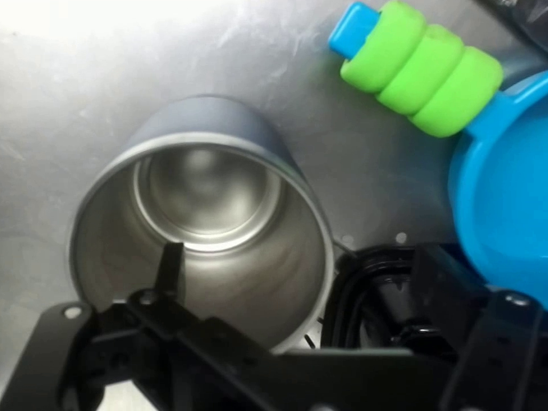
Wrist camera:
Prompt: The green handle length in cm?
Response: 5.3

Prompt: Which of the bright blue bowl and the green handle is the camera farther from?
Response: bright blue bowl

